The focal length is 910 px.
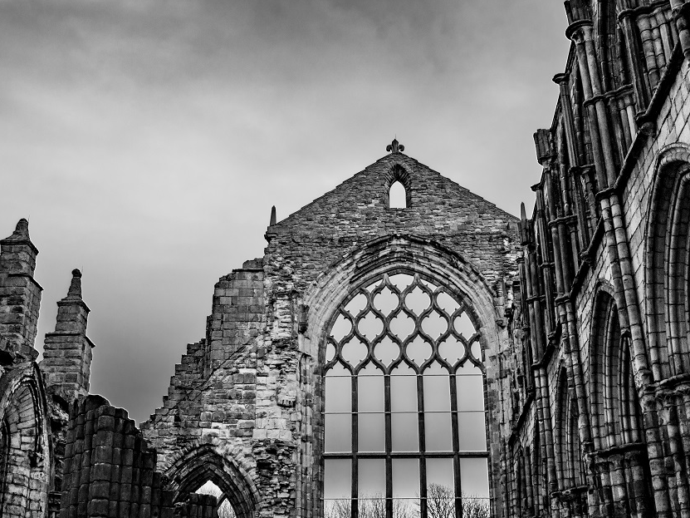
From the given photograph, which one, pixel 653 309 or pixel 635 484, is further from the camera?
pixel 635 484

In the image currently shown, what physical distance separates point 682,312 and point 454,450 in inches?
433

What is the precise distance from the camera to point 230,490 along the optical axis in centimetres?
1759

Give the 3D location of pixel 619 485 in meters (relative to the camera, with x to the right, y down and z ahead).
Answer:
(2.97, 2.45, 9.93)

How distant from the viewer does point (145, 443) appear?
776 centimetres

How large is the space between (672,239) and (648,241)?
0.27 metres

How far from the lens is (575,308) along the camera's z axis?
11781 millimetres

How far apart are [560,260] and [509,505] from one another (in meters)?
6.66

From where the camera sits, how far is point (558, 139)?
534 inches

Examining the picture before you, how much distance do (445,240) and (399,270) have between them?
1190mm

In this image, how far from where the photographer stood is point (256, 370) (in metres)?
18.5

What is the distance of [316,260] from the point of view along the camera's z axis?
64.9ft

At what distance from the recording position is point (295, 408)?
18198 millimetres

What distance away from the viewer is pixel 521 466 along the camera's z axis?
17.0 m

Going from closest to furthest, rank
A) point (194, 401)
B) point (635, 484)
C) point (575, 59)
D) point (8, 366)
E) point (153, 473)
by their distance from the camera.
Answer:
point (153, 473)
point (635, 484)
point (575, 59)
point (8, 366)
point (194, 401)

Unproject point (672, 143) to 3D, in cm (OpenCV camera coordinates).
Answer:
(261, -92, 733)

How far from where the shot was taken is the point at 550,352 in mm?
13660

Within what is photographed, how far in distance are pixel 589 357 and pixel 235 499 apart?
29.6ft

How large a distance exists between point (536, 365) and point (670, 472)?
260 inches

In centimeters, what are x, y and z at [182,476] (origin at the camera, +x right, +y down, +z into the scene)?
(-313, 416, 1748)

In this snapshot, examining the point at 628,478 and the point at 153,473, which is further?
the point at 628,478

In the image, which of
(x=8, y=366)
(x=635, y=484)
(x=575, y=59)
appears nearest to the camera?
(x=635, y=484)

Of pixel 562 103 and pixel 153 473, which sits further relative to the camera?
pixel 562 103
